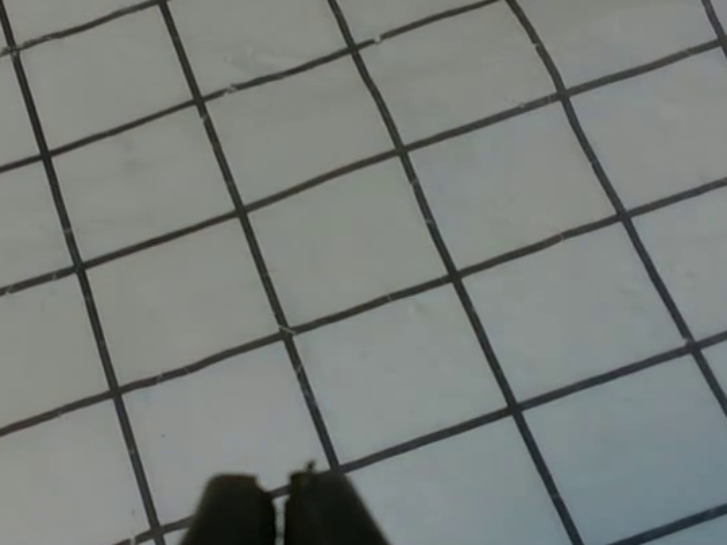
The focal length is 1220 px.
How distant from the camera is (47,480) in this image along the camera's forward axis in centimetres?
30.3

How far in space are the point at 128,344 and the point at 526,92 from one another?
130 mm

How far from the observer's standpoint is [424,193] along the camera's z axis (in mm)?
333

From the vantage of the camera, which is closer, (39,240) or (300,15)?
(39,240)

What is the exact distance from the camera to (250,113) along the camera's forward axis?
1.127 feet

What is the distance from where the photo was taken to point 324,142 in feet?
1.114

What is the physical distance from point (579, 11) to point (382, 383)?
0.125 metres

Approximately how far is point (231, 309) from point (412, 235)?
0.172ft

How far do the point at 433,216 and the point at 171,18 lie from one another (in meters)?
0.101

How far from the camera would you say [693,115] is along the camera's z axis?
1.118ft

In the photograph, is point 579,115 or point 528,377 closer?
point 528,377

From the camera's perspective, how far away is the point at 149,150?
34.0 cm

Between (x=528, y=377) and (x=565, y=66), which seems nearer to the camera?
(x=528, y=377)

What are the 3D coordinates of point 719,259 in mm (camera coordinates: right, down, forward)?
(91, -3, 324)

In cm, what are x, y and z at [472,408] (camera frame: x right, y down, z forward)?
(2.7, 3.4, 31.0)

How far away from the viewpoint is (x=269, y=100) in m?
0.345

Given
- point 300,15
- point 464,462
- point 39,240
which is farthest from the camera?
point 300,15

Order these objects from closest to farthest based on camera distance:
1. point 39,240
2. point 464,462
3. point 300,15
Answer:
1. point 464,462
2. point 39,240
3. point 300,15

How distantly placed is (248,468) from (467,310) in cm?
7.0

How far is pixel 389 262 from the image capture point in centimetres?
32.5

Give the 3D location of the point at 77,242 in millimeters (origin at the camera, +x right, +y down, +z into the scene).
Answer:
(-79, -8, 329)

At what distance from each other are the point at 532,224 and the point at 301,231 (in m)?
0.061

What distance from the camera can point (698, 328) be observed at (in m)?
0.317
